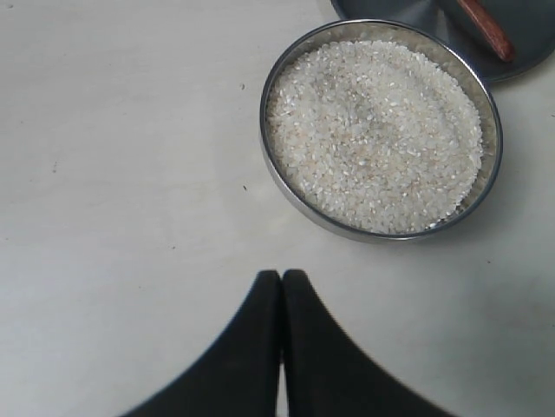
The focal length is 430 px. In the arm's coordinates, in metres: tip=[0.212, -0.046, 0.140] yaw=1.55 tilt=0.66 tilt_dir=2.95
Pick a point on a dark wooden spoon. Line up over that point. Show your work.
Dark wooden spoon: at (486, 29)
Where the gripper would land: (246, 311)
Error right in the image ≈ 0.181 m
Error up in the image ≈ 0.211 m
Image right, in the arm's axes = (cos(yaw), sin(yaw)) = (cos(1.55), sin(1.55)) = (0.021, 1.000)
Image up, in the arm's axes = (-sin(yaw), cos(yaw)) = (-1.000, 0.021)
Move = error right × image right + error up × image up = 0.181 × (0.021, 1.000) + 0.211 × (-1.000, 0.021) = (-0.207, 0.185) m
New position = tip + move = (0.212, -0.046) + (-0.207, 0.185) = (0.005, 0.139) m
Distance to move = √((-0.207)² + 0.185²) = 0.278 m
Lined up before the move (within 0.02 m)? 0.278 ≥ 0.02, so no
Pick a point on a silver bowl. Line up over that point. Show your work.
Silver bowl: at (276, 178)
Where the gripper would land: (246, 311)
Error right in the image ≈ 0.012 m
Error up in the image ≈ 0.068 m
Image right, in the arm's axes = (cos(yaw), sin(yaw)) = (cos(1.55), sin(1.55)) = (0.021, 1.000)
Image up, in the arm's axes = (-sin(yaw), cos(yaw)) = (-1.000, 0.021)
Move = error right × image right + error up × image up = 0.012 × (0.021, 1.000) + 0.068 × (-1.000, 0.021) = (-0.068, 0.013) m
New position = tip + move = (0.212, -0.046) + (-0.068, 0.013) = (0.144, -0.033) m
Distance to move = √((-0.068)² + 0.013²) = 0.069 m
Lined up before the move (within 0.02 m)? 0.069 ≥ 0.02, so no
